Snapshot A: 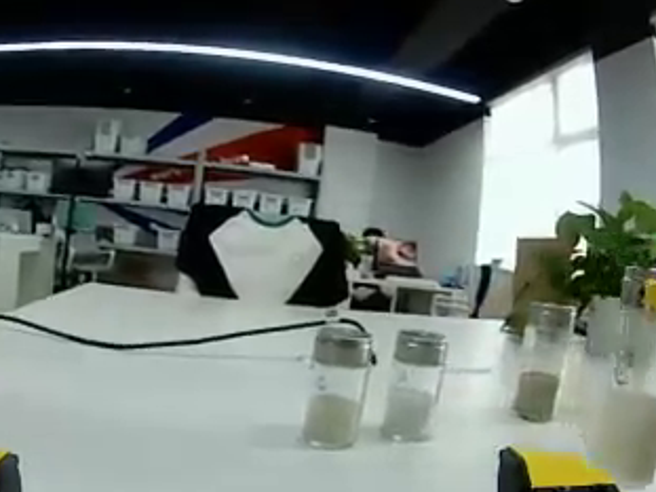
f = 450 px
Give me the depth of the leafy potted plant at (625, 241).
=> 0.82 m
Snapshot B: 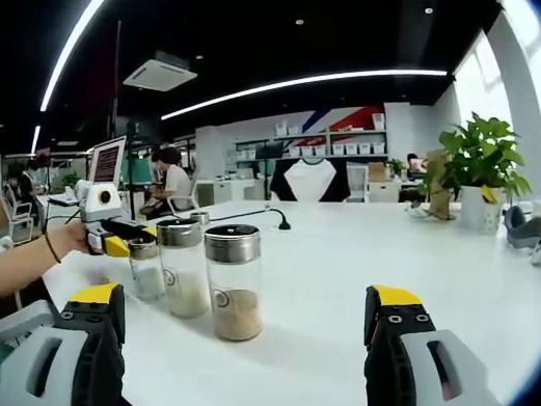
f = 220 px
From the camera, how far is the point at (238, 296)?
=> 0.19 m
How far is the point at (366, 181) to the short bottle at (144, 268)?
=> 2.65 m
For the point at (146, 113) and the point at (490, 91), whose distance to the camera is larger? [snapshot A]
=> the point at (146, 113)
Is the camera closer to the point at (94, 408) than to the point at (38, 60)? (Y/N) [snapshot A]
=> Y
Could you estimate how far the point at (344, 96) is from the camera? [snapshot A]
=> 4.87 m
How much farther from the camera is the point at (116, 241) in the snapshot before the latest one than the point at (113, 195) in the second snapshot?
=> 4.27 m
